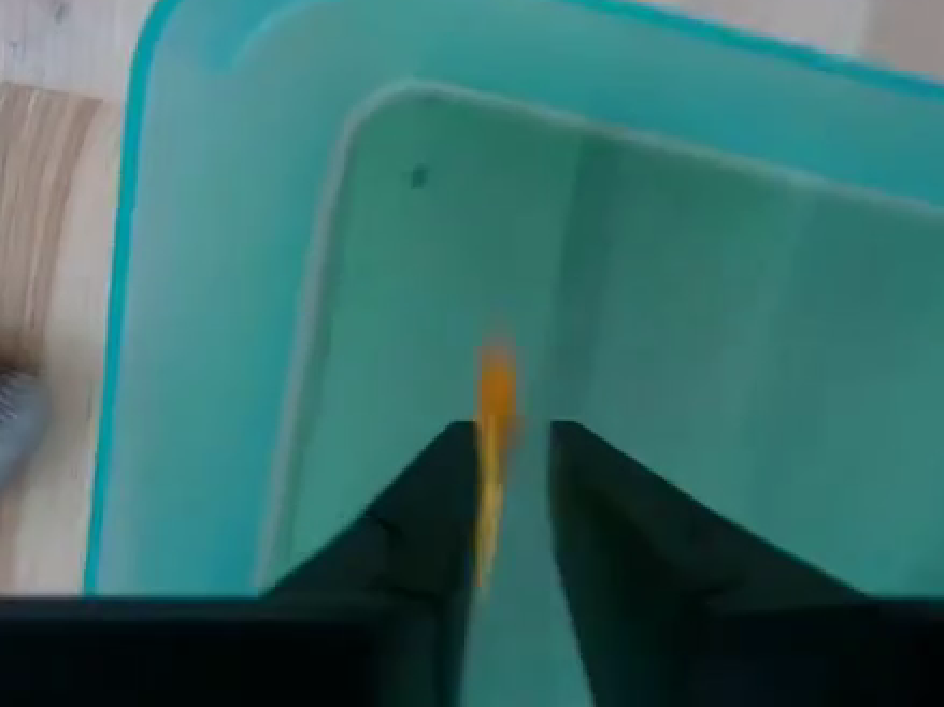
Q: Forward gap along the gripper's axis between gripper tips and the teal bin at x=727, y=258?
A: 0.041 m
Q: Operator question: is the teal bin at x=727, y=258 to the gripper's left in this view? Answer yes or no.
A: no
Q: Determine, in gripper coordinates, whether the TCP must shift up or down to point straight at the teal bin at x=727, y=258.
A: up
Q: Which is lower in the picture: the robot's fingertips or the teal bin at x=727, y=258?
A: the robot's fingertips
